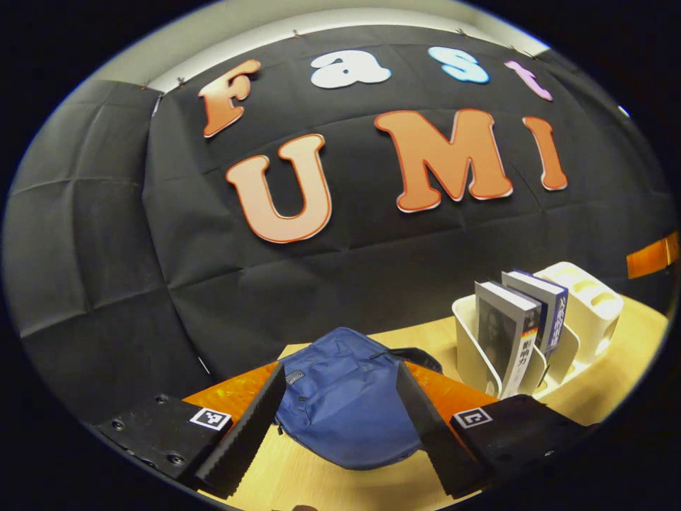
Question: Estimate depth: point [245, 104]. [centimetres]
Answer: 58.0 cm

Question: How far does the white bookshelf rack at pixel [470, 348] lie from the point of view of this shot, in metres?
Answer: 0.330 m

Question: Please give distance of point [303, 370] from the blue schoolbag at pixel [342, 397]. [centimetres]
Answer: 12.6 cm

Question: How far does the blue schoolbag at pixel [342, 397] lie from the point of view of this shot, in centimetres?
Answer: 35.4 cm

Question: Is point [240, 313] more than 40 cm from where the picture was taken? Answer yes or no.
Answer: yes

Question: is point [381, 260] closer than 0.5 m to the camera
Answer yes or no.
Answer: no

